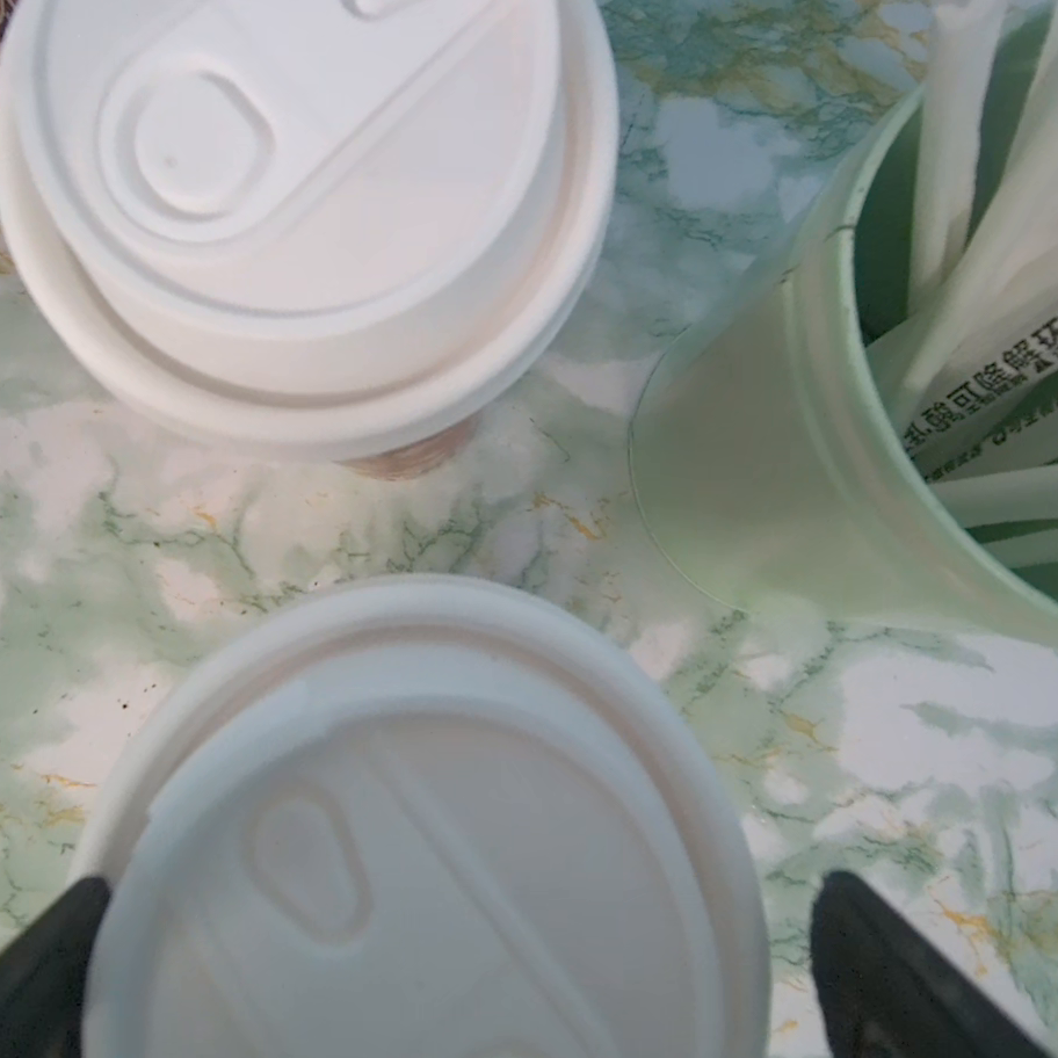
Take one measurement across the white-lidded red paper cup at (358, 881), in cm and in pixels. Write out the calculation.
Actual size ≈ 7.4 cm
Edges: (109, 881), (756, 881)
Size in pixels = 756 - 109 = 647 px
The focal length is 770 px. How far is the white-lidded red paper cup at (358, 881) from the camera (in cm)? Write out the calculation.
Distance from the camera = focal length · actual size / size in pixels = 770 · 7.4 / 647 = 8.8 cm
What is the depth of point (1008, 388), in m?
0.184
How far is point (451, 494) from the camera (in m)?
0.272
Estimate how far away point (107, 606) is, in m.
0.263
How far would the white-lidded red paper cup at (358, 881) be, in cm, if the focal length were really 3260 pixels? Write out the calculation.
Distance from the camera = focal length · actual size / size in pixels = 3260 · 7.4 / 647 = 37.3 cm
